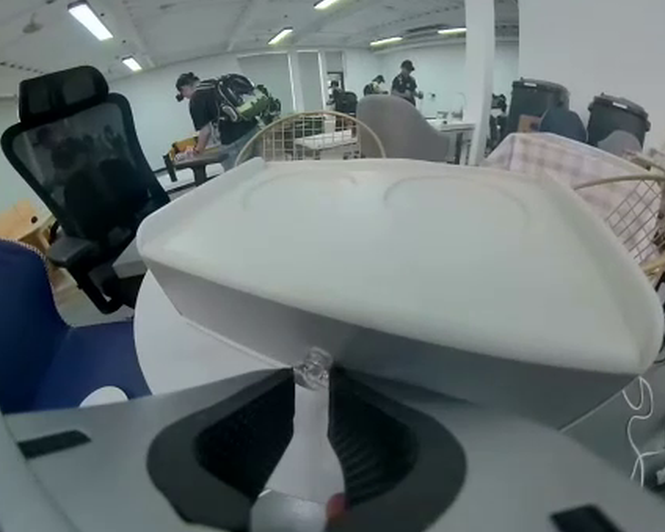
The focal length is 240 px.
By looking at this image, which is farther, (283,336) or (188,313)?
(188,313)

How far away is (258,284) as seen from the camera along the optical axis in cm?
10.2

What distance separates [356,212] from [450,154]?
102.3 centimetres

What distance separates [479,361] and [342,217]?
0.295 feet

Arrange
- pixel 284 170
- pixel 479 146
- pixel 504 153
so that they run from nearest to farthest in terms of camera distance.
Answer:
pixel 284 170
pixel 504 153
pixel 479 146

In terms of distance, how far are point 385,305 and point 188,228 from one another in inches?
4.78

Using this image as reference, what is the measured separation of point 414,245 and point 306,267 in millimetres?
50

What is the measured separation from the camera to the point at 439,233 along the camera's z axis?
10.9cm

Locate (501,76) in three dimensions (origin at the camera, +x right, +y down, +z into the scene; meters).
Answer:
(3.307, -3.577, 3.268)

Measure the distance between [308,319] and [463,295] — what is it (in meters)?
0.06

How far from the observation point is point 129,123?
2.192 ft

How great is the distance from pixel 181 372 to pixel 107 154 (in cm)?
100.1

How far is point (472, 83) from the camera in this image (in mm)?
1999

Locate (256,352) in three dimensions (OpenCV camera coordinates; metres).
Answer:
(-0.045, 0.052, 0.132)

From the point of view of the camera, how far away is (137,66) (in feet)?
9.63

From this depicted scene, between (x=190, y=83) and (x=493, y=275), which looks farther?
(x=190, y=83)

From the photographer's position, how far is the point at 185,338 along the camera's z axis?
14.2 centimetres

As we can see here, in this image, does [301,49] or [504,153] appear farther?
[301,49]

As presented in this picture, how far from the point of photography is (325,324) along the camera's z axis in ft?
0.32

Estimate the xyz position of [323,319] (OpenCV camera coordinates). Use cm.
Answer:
(-0.3, 2.2, 9.6)

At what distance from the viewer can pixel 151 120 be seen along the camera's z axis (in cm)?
376.4

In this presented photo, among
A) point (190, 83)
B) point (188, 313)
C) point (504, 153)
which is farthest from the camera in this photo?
point (190, 83)

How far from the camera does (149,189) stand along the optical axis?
78.4 cm
